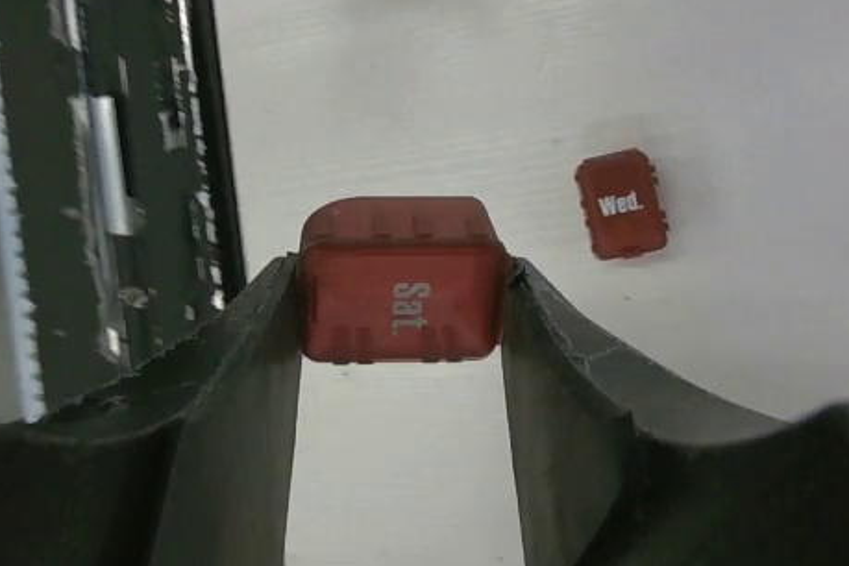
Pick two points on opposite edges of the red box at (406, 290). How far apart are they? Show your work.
True size ≈ 3.1 cm
Endpoints: (406, 198), (406, 359)
Apparent size = 359 - 198 = 161 px
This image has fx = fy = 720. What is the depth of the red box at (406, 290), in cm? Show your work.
Depth = focal length * true size / apparent size = 720 * 3.1 / 161 = 13.9 cm
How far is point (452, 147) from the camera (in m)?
0.31
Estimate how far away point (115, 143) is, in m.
0.35
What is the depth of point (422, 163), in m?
0.32
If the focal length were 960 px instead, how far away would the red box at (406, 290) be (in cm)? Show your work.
Depth = focal length * true size / apparent size = 960 * 3.1 / 161 = 18.5 cm
